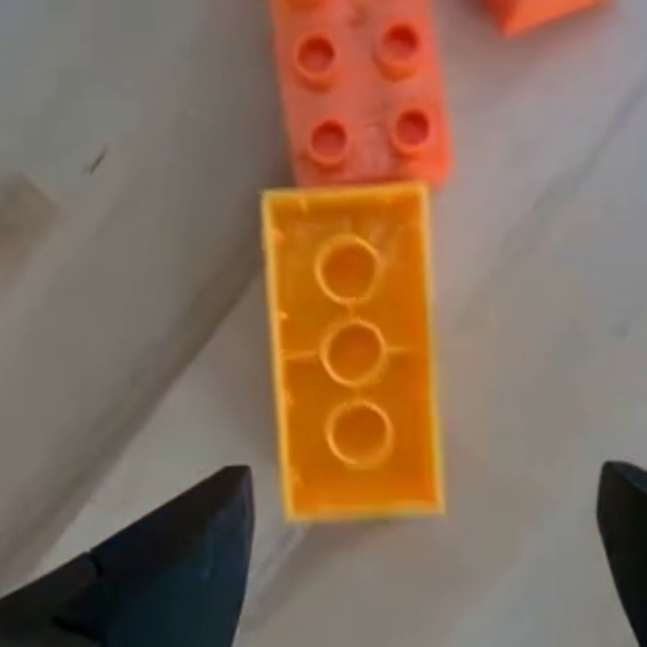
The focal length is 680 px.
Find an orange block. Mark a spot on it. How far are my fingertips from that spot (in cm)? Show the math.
Where the fingertips would meet: pixel (432, 489), depth: about 10.9 cm
Orange block: pixel (344, 231), depth: about 13.8 cm
Forward = object depth - fingertip depth = 13.8 - 10.9 = 2.9 cm
Right of the fingertips: about -1.5 cm
Down from the fingertips: about -4.7 cm
Total distance = sqrt(forward^2 + right^2 + down^2) = sqrt(2.9^2 + (-1.5)^2 + (-4.7)^2) = 5.7 cm
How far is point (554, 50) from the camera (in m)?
0.155
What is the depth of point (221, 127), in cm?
15.3
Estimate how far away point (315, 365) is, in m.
0.140
